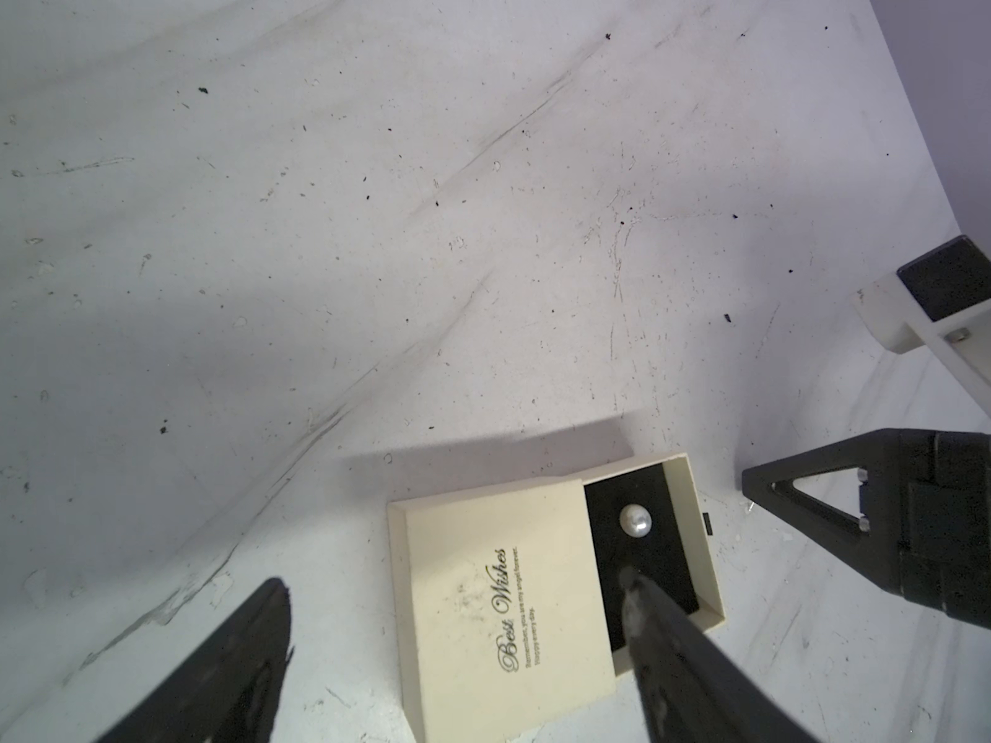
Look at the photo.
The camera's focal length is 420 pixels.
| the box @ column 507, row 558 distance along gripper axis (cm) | 5.1 |
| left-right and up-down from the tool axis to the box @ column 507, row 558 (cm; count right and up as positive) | (1.7, -4.8) |
